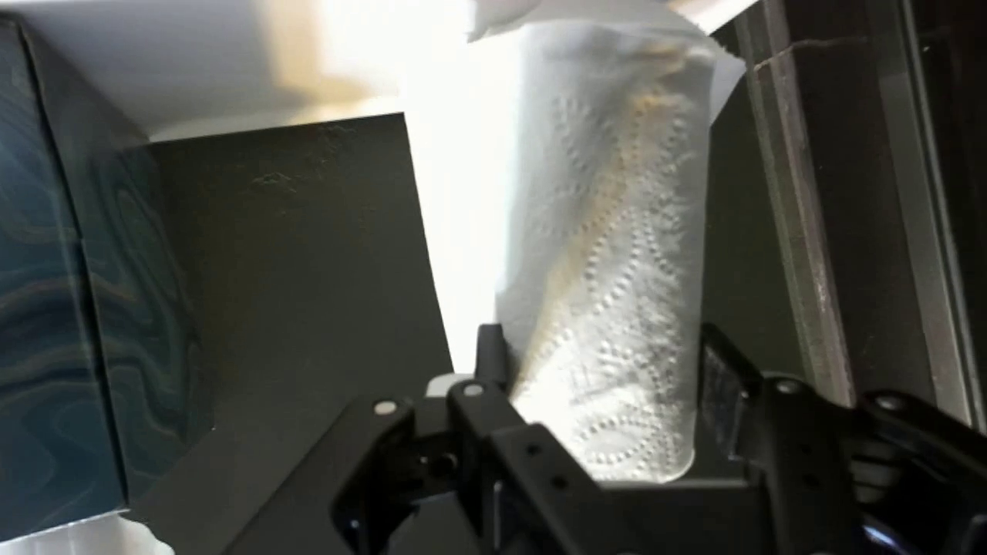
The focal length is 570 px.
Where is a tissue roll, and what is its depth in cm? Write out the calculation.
Location: (597, 297)
Endpoints: (507, 246), (702, 256)
Span in pixels = sqrt((702 - 507)^2 + (256 - 246)^2) = 195 px
True span ≈ 5.1 cm
Distance = focal length * true span / span in pixels = 570 * 5.1 / 195 = 14.9 cm
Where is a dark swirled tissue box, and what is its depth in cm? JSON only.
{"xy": [104, 399], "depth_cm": 14.1}
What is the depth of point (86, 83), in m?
0.18
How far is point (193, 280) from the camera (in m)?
0.27
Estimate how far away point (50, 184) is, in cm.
14.2
